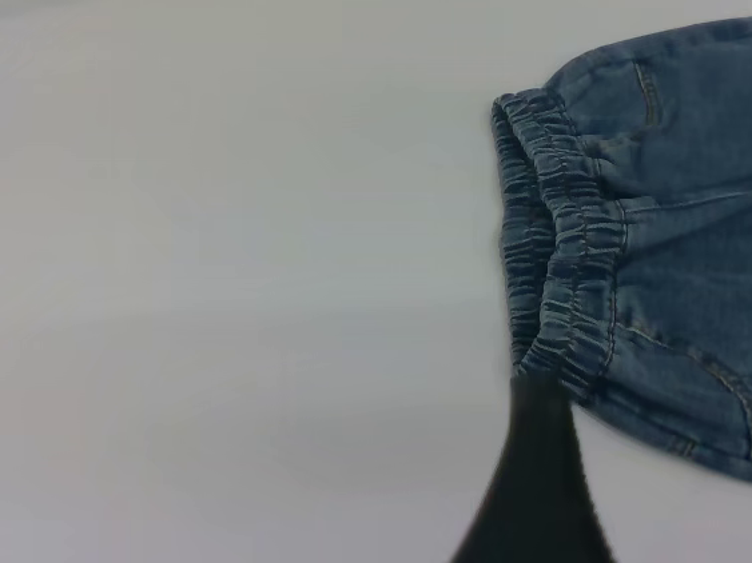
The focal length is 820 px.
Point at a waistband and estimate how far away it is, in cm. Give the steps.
Location: (561, 256)
Endpoints: (502, 249), (624, 240)
Size in the image = sqrt((624 - 502)^2 + (249 - 240)^2) = 122 px
Actual size: about 7.5 cm
Distance = focal length * actual size / size in the image = 820 * 7.5 / 122 = 50.4 cm
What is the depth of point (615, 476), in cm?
43.9
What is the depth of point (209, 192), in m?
0.541
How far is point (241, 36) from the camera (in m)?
0.630
